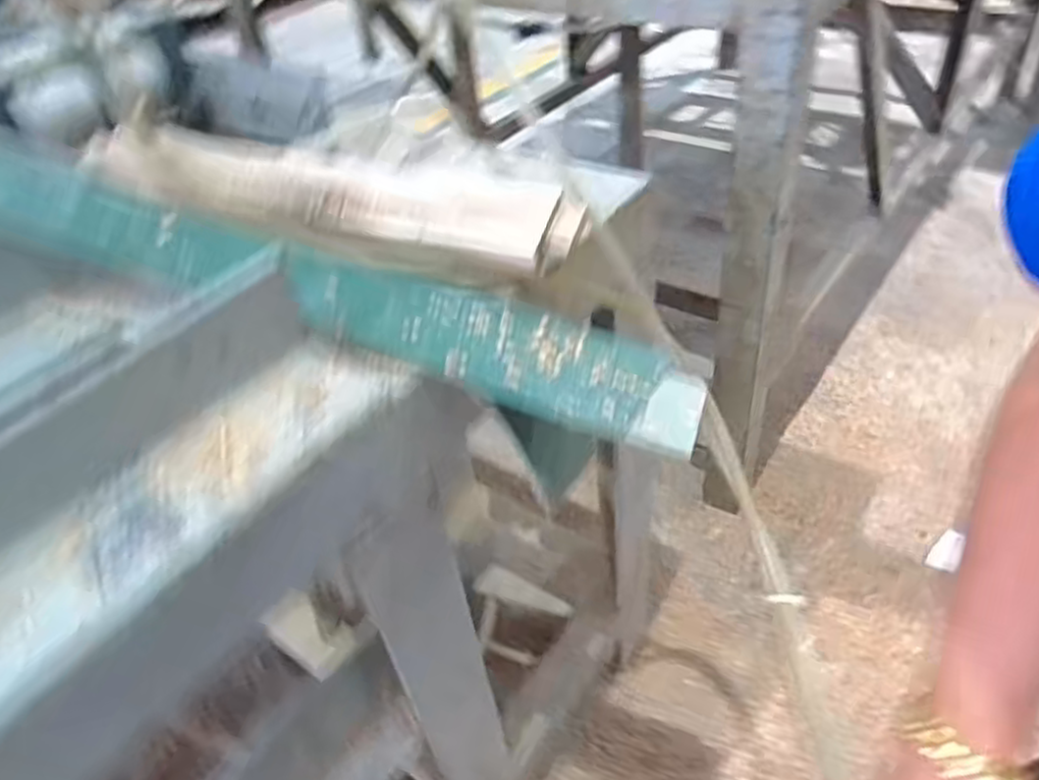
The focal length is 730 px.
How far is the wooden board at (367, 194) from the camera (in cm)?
53.3
